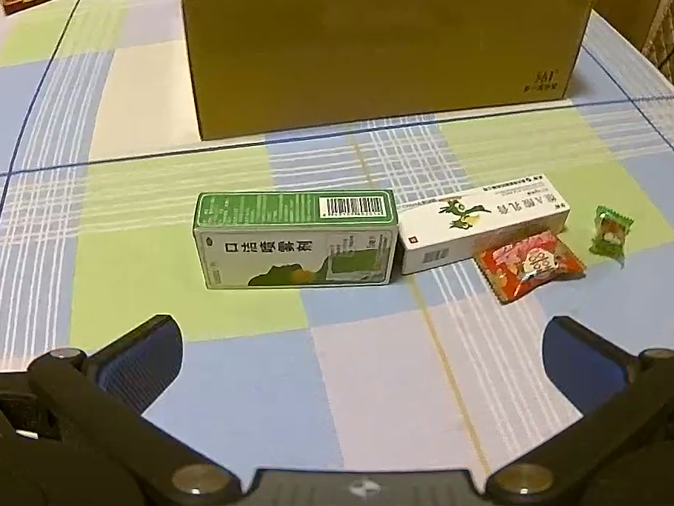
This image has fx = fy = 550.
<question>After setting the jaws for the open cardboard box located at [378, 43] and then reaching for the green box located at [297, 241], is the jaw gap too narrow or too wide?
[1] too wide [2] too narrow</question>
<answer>1</answer>
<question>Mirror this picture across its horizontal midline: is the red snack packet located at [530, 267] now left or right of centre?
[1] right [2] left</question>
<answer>1</answer>
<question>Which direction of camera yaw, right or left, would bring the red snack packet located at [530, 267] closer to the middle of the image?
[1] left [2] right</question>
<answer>2</answer>
